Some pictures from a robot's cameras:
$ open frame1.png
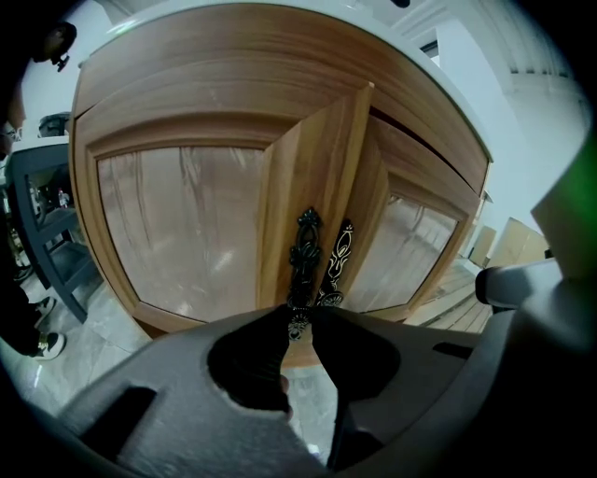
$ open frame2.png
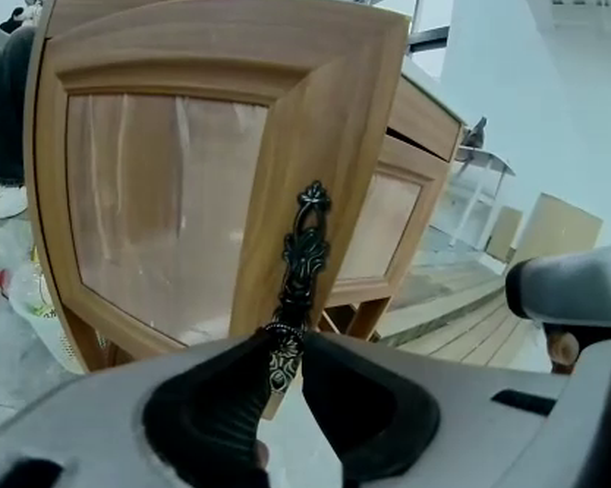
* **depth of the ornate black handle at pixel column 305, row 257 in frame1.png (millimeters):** 103
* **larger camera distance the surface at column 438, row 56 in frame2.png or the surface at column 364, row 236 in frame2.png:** surface at column 438, row 56 in frame2.png
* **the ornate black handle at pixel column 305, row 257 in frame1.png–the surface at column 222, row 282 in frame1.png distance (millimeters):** 93
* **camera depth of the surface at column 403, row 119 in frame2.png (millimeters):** 263
